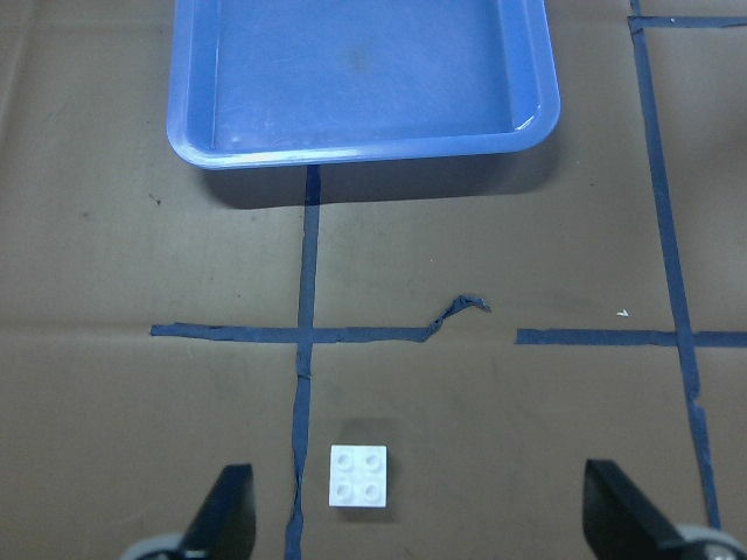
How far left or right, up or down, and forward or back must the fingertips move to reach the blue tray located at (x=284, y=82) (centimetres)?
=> Left by 8.2 cm, up by 17.9 cm, forward by 25.8 cm.
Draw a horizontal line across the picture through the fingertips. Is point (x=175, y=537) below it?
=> Yes.
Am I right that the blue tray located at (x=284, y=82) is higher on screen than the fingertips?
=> Yes.
